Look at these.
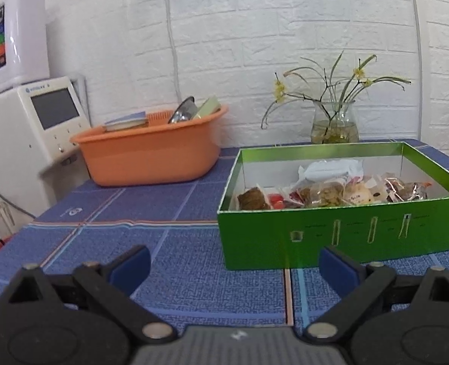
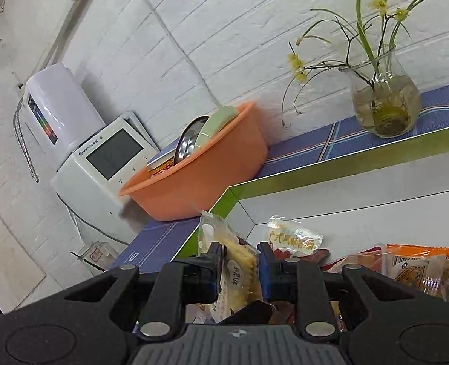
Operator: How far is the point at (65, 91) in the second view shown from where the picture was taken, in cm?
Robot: 72.4
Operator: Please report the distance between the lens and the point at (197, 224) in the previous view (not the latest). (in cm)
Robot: 37.7
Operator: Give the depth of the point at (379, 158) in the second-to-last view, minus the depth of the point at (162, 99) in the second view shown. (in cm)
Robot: -32.8
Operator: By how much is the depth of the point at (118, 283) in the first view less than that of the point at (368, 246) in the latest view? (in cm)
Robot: 12.5
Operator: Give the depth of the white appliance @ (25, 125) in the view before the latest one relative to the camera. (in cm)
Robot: 53.6
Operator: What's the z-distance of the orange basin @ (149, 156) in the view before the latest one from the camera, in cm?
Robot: 49.6
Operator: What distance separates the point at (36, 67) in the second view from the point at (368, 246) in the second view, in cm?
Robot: 120.6
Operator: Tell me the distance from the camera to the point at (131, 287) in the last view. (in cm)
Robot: 8.3
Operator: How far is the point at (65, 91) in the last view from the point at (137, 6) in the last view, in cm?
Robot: 34.3
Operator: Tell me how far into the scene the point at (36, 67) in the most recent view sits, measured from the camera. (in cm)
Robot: 86.8
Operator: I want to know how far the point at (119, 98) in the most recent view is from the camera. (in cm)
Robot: 81.8
